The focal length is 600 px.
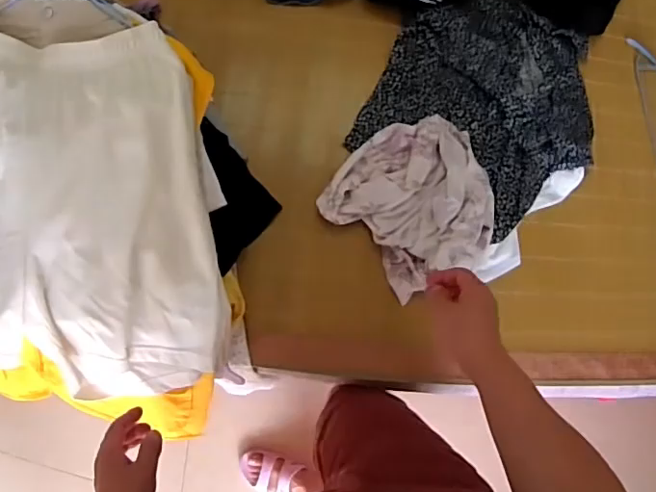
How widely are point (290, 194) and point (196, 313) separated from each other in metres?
0.228

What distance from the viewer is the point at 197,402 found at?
2.667ft

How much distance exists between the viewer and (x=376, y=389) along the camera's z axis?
859 mm

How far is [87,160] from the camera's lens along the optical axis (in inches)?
25.35

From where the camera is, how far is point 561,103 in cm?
86.8

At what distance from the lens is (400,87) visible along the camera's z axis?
87.8 centimetres

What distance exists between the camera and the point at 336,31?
0.881 m

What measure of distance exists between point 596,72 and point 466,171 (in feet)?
1.108

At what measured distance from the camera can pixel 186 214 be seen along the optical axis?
2.214 ft

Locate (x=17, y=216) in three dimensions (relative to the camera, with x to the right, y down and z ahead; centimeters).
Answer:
(-37.6, -2.2, 65.3)

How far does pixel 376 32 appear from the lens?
0.879m

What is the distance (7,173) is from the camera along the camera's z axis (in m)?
0.640

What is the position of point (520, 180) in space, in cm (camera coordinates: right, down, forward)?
(28.7, -9.1, 84.9)

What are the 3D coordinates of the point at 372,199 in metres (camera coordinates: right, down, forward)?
(0.061, -0.064, 0.815)
